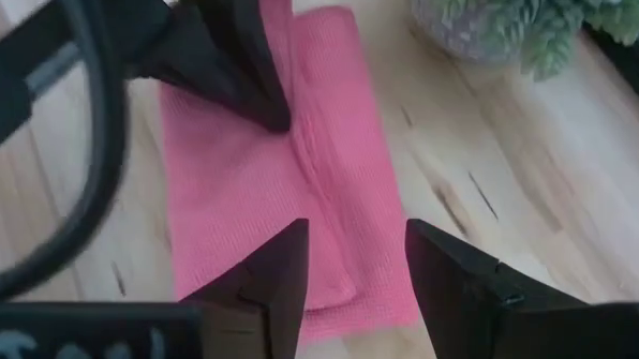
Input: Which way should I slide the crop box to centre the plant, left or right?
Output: right
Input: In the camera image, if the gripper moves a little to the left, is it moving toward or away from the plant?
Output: away from
